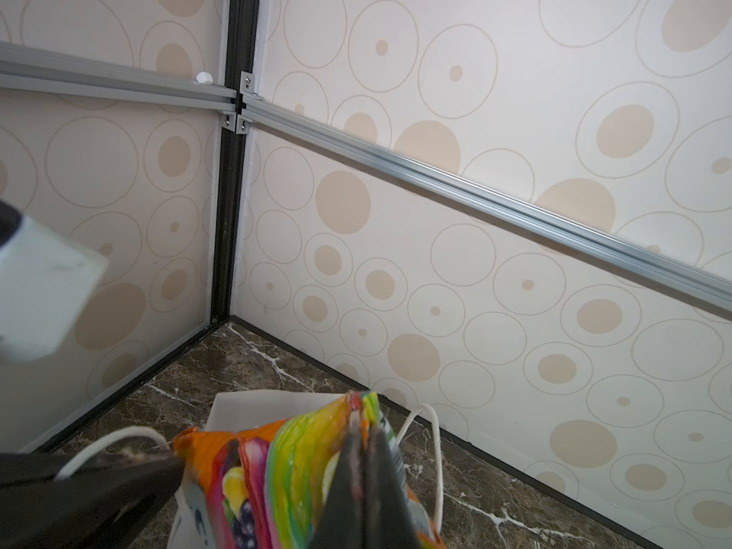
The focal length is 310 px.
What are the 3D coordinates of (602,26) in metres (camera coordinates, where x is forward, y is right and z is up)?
(0.359, 0.278, 0.274)

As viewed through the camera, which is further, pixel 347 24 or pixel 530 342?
pixel 530 342

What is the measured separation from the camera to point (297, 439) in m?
0.109

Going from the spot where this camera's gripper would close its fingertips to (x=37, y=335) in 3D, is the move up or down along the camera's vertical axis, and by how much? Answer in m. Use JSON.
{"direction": "up", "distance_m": 0.037}

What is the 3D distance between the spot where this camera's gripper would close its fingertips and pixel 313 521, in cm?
2.8

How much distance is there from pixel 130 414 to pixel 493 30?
2.359ft

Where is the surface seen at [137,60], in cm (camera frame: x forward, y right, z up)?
(37.0, -27.8, 24.3)

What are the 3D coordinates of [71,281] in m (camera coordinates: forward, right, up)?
(0.074, -0.072, -0.002)

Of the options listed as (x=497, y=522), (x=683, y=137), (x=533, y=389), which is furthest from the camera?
(x=533, y=389)

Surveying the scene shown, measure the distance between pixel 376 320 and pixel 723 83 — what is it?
0.549 metres

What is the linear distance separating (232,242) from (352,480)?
0.627 m

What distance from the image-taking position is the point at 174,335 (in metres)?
0.630

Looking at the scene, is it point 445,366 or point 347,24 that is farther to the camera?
point 445,366

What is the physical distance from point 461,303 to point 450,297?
0.022m

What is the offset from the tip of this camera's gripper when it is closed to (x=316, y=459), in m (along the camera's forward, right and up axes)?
(0.006, -0.015, -0.007)

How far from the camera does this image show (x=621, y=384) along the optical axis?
50.5cm

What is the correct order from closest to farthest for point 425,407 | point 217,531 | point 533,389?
point 217,531 → point 533,389 → point 425,407

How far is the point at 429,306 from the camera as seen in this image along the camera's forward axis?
22.27 inches

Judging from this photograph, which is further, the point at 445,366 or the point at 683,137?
the point at 445,366

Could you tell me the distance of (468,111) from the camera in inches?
17.04

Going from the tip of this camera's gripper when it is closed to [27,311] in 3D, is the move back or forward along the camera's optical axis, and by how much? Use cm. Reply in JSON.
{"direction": "back", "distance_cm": 2.7}

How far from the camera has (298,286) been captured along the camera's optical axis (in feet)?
2.103

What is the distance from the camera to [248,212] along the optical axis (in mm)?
614

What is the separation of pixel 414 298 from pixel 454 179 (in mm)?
217

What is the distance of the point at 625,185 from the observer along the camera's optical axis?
0.406m

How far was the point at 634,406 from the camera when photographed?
1.675 feet

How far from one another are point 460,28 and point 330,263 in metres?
0.395
